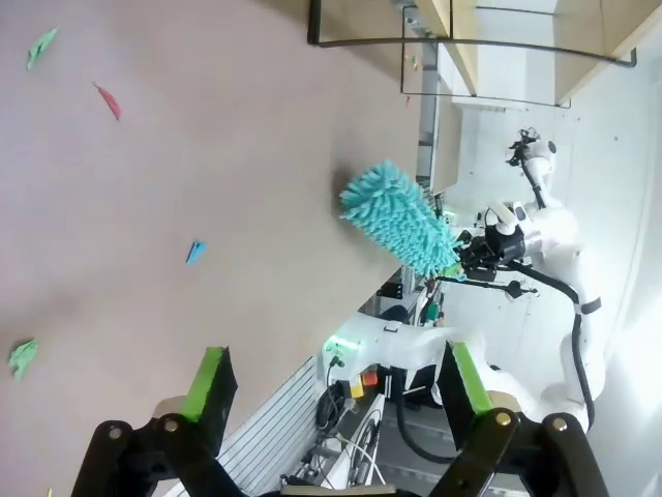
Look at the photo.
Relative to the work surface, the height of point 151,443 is 14 cm.
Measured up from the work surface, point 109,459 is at 14 cm.
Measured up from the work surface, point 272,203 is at 0 cm.
